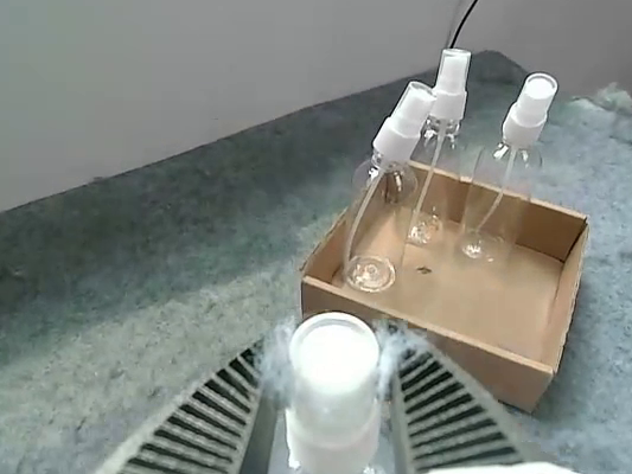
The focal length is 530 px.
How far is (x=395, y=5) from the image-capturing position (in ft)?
1.809

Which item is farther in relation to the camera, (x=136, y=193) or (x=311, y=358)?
(x=136, y=193)

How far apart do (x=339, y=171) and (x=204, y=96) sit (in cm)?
13.5

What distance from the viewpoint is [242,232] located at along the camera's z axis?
1.361ft

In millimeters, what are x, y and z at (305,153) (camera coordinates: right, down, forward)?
(-10, -77, 498)

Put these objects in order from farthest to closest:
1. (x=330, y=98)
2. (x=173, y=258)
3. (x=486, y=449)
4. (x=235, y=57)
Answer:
(x=330, y=98)
(x=235, y=57)
(x=173, y=258)
(x=486, y=449)

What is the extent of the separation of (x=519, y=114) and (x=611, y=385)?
0.175 m

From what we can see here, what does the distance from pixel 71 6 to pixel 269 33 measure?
6.57 inches

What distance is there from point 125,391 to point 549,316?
0.274 meters

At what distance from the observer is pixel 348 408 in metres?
0.116

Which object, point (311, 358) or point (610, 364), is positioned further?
point (610, 364)

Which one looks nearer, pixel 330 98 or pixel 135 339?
pixel 135 339

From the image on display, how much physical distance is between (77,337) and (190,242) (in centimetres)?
10.4

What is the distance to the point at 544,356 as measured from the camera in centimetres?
32.4

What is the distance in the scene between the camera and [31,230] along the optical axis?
407 millimetres

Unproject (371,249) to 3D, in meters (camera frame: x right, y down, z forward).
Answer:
(0.042, 0.009, 0.404)

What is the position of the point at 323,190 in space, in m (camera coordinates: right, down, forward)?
(0.006, -0.040, 0.458)

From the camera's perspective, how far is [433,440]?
0.091 meters

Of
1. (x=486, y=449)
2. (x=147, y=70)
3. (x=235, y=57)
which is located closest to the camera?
(x=486, y=449)

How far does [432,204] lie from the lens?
0.410 meters

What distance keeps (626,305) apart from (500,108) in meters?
0.276

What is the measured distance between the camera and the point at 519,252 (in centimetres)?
40.5

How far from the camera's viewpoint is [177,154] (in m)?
0.491
